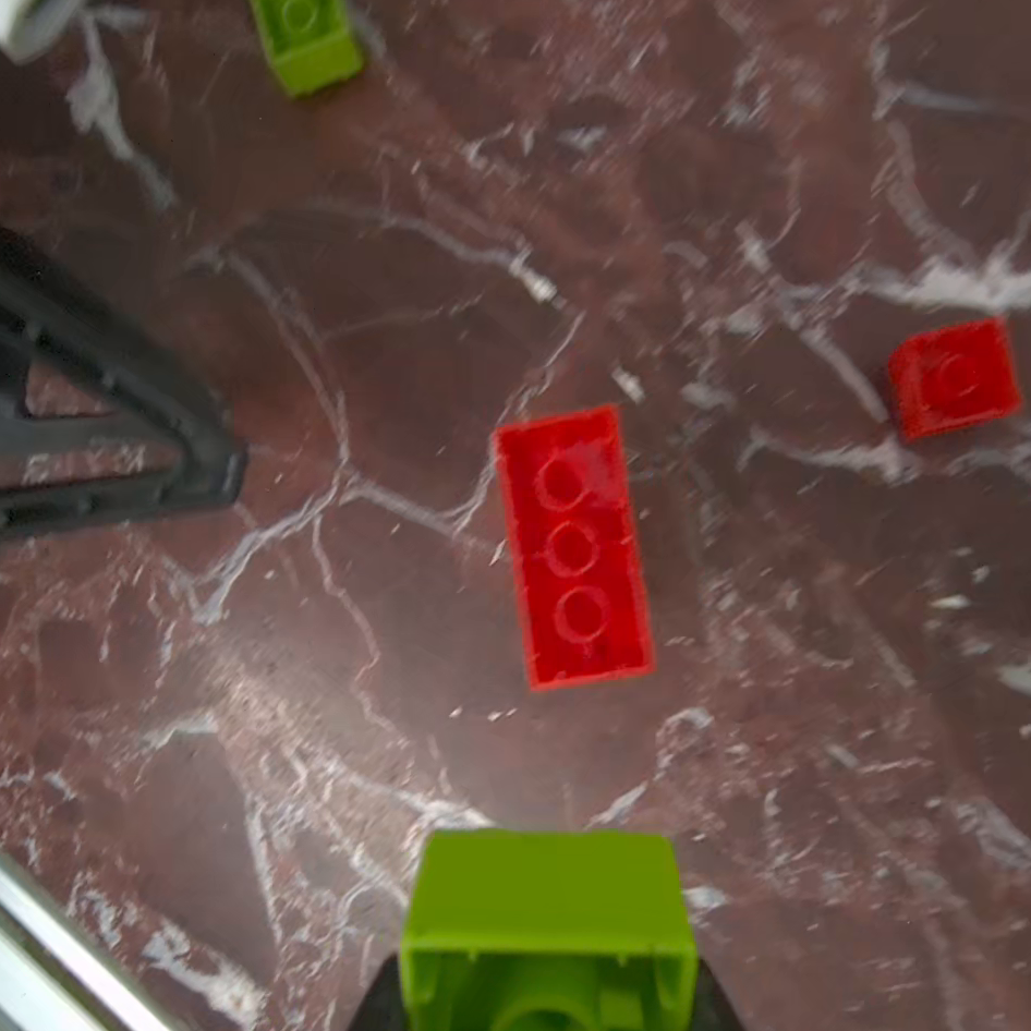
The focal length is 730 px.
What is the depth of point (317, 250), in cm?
29.8
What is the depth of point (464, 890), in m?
0.085
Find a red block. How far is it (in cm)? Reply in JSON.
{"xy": [560, 459], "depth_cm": 18.9}
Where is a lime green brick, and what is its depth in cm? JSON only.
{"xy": [546, 958], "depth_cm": 8.4}
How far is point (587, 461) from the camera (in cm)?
19.0
